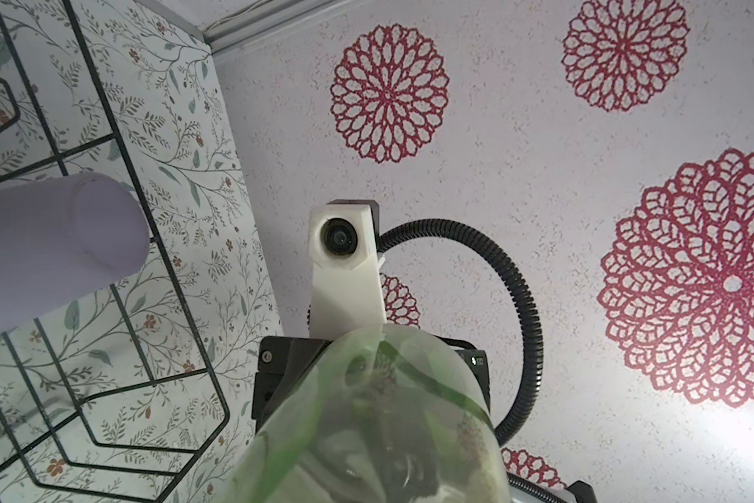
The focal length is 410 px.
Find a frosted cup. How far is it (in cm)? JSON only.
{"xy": [37, 243], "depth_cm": 22.6}
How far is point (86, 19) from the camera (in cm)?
45.9
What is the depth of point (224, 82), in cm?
77.5
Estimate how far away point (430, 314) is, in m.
0.766
